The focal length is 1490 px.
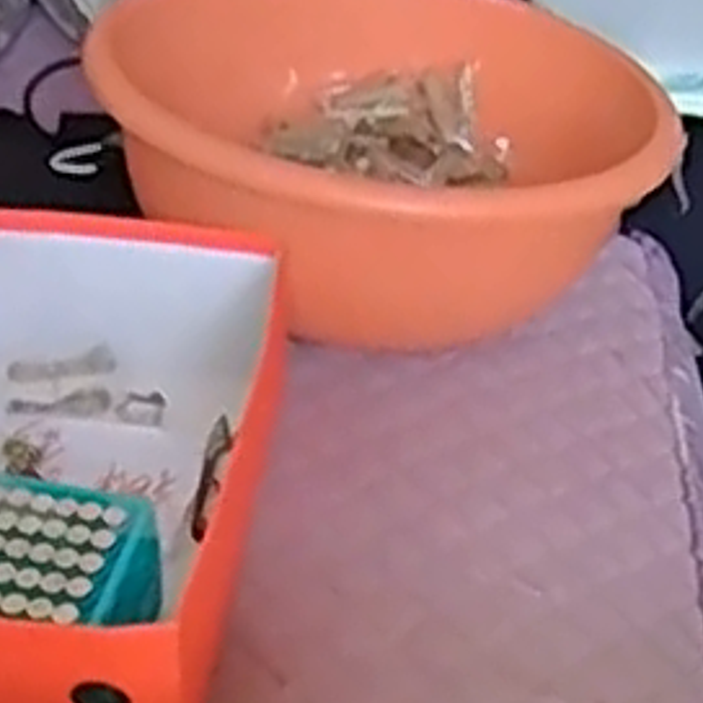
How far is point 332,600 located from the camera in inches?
28.84

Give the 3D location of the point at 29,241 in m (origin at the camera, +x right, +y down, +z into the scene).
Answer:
(-0.179, -0.061, 0.840)

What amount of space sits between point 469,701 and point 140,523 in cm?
17.4

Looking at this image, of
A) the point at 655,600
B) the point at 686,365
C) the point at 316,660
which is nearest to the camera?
the point at 316,660

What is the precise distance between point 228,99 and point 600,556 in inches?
16.15

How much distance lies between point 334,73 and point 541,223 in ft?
0.903

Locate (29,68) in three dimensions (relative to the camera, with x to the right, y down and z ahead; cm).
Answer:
(-27.2, -23.9, 128.2)

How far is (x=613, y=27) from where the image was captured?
1.119m

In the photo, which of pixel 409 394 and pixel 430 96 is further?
pixel 430 96

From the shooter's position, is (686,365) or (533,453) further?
(686,365)

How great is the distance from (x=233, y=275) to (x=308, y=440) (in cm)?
10.3

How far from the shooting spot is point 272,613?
2.369ft

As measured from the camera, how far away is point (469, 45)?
1.073 meters

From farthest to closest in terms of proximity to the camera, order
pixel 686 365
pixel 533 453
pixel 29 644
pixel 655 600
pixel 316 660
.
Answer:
pixel 686 365, pixel 533 453, pixel 655 600, pixel 316 660, pixel 29 644

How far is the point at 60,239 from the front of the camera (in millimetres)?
840

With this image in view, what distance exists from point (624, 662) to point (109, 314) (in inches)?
13.95

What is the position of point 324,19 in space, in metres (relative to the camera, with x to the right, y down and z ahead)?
(-0.019, -0.229, 1.051)

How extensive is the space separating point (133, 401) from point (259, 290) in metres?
0.101

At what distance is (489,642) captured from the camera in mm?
723

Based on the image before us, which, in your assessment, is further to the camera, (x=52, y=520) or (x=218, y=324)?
(x=218, y=324)

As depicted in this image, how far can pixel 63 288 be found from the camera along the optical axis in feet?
2.819

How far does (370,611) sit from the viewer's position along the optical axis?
73.0 centimetres

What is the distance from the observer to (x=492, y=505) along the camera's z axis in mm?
810
